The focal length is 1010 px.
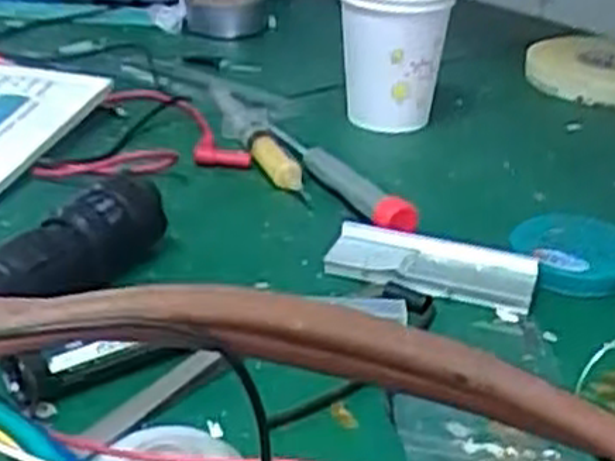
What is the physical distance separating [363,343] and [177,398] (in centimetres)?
13.5

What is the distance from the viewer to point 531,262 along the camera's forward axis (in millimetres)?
466

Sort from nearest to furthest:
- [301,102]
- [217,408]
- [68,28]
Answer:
[217,408]
[301,102]
[68,28]

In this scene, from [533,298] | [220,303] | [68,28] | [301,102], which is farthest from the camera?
[68,28]

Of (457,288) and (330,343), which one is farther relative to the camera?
(457,288)

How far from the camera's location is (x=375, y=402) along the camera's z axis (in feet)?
1.288

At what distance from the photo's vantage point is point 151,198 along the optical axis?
1.588 ft

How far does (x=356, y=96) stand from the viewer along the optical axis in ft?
2.173

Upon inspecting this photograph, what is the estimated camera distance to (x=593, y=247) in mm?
499

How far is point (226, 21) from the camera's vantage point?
2.602 feet

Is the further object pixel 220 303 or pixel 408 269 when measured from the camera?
pixel 408 269

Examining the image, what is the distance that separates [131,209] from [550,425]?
0.253m

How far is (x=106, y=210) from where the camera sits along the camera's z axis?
0.465m

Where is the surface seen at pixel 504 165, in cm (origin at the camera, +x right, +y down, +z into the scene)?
(12.3, -4.0, 62.7)

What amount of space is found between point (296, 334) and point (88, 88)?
42.7 centimetres

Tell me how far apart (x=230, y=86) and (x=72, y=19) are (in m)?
0.238

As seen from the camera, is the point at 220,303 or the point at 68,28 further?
the point at 68,28

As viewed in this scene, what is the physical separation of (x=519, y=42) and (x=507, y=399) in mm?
584

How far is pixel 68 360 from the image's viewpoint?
386 millimetres

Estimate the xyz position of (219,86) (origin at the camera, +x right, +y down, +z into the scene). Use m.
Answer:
(-0.062, -0.102, 0.722)

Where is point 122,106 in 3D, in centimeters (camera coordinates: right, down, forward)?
(-12.1, -8.1, 66.9)

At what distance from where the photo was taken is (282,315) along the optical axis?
26.2 centimetres

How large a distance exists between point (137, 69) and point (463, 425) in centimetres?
45.4
